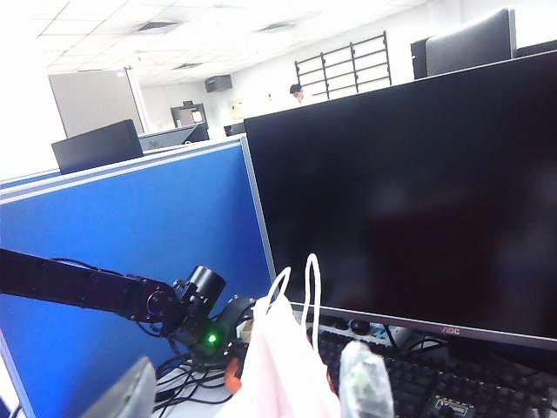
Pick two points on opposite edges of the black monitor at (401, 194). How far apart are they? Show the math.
Actual span ≈ 34.7 cm
Edge pixels: (401, 85), (401, 316)
Span in pixels = 316 - 85 = 231 px
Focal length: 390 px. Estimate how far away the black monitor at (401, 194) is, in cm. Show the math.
Depth = focal length · actual span / span in pixels = 390 · 34.7 / 231 = 58.6 cm
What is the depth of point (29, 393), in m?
0.682
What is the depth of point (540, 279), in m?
0.496
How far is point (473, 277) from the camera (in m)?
0.543
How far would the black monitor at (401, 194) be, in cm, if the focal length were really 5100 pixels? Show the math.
Depth = focal length · actual span / span in pixels = 5100 · 34.7 / 231 = 766.1 cm
